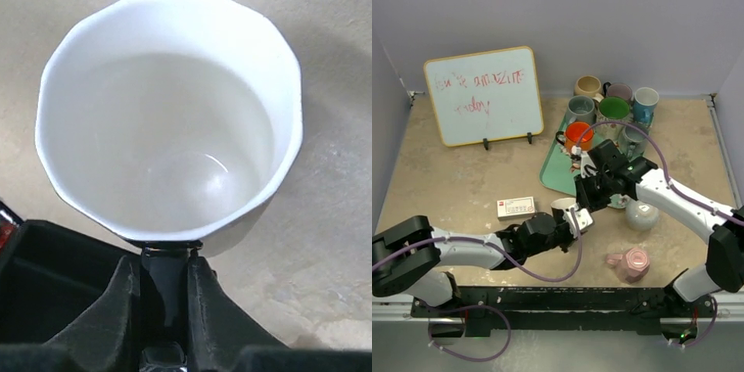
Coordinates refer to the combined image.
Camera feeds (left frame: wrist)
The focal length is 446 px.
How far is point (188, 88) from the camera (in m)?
0.157
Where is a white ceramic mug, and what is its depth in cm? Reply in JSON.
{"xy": [169, 119], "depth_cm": 16.4}
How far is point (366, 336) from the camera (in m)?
0.255
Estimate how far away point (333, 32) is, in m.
0.197
